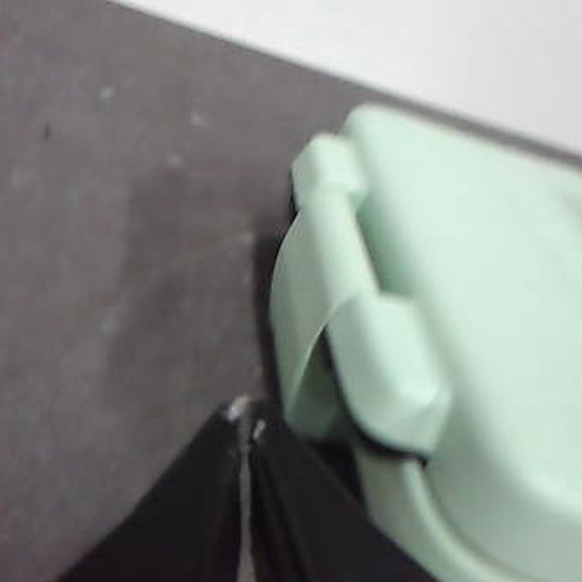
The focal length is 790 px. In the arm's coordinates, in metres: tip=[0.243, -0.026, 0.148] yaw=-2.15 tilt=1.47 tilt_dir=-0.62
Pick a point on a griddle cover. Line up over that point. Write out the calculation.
Griddle cover: at (546, 359)
Spot straight below the gripper: below the image
Error right in the image ≈ 0.112 m
Error up in the image ≈ 0.113 m
Image right, in the arm's axes = (cos(yaw), sin(yaw)) = (cos(-2.15), sin(-2.15)) = (-0.547, -0.837)
Image up, in the arm's axes = (-sin(yaw), cos(yaw)) = (0.837, -0.547)
Move = error right × image right + error up × image up = 0.112 × (-0.547, -0.837) + 0.113 × (0.837, -0.547) = (0.033, -0.156) m
New position = tip + move = (0.243, -0.026) + (0.033, -0.156) = (0.276, -0.182) m
Length of the move = √(0.033² + (-0.156)²) = 0.159 m
Already lined up (within 0.02 m)? 0.159 ≥ 0.02, so no
